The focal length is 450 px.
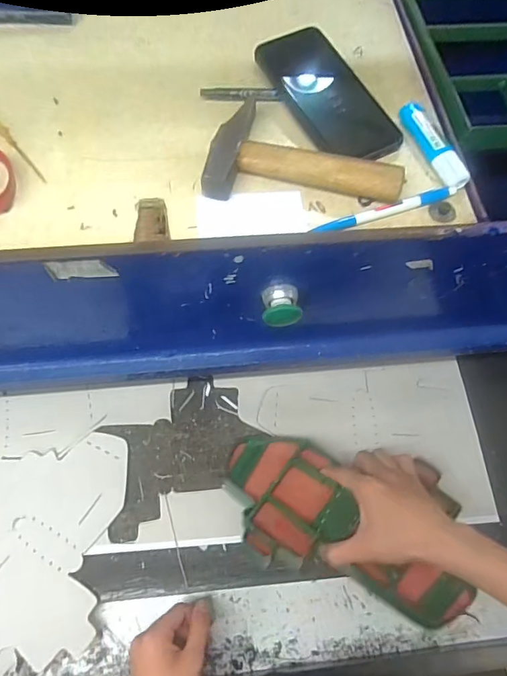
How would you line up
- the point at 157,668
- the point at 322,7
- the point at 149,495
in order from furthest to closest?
the point at 149,495 → the point at 322,7 → the point at 157,668

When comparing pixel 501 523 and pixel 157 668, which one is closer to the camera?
pixel 157 668

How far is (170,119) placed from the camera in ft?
1.439

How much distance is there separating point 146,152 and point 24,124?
0.388 ft

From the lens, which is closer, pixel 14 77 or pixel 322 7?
pixel 14 77

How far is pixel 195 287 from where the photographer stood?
1.359 feet

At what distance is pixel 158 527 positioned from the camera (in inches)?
22.41

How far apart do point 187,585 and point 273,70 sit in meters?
0.586

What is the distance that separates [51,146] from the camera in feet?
1.378

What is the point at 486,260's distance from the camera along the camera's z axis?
421 mm

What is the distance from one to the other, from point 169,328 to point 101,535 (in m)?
0.291

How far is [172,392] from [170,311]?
0.743 ft

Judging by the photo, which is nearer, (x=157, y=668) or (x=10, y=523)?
(x=157, y=668)

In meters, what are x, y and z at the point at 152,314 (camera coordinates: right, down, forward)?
(-0.102, -0.023, 0.457)

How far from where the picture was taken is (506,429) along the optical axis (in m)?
0.645

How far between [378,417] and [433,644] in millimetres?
288

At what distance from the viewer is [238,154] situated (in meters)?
0.395

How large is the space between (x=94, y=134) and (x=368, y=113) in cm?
25.8

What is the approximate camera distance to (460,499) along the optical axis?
60.6cm

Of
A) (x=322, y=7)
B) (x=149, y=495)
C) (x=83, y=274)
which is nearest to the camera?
(x=83, y=274)

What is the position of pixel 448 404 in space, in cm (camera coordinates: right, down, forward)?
(28.8, 9.9, 65.7)

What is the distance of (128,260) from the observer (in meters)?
0.371

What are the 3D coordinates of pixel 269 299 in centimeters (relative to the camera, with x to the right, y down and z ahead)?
(1.5, -3.7, 43.3)
